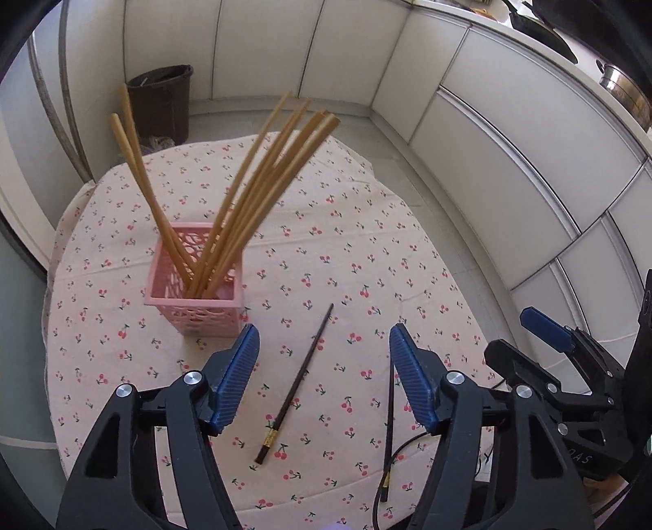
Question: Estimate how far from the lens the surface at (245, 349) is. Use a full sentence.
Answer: The photo places the surface at (245, 349) at a depth of 98 millimeters.

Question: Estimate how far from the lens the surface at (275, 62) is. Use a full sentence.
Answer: The photo places the surface at (275, 62) at a depth of 799 millimeters.

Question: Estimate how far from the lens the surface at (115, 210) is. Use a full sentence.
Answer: The photo places the surface at (115, 210) at a depth of 284 millimeters.

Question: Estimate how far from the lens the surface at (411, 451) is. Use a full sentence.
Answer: The photo places the surface at (411, 451) at a depth of 220 millimeters.

